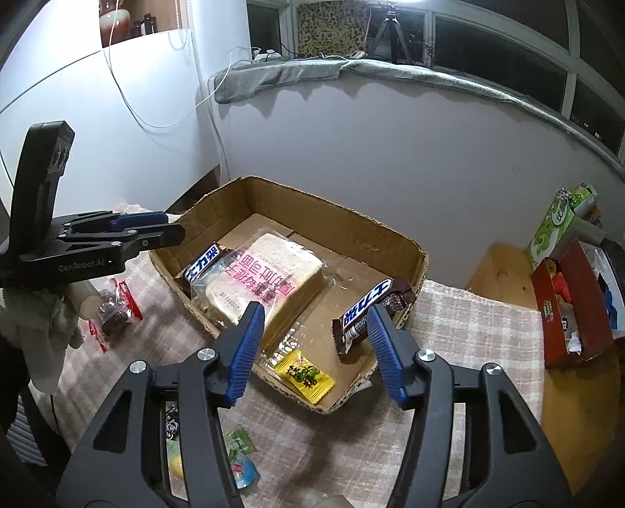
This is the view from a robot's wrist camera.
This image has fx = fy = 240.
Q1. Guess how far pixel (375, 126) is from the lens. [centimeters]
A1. About 53.2 centimeters

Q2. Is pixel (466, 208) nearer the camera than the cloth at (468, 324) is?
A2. No

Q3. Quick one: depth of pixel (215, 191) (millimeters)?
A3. About 289 millimeters

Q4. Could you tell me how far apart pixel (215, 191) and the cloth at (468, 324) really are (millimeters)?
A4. About 341 millimeters

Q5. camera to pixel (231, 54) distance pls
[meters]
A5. About 0.622 meters

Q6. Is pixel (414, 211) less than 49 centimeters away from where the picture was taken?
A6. No

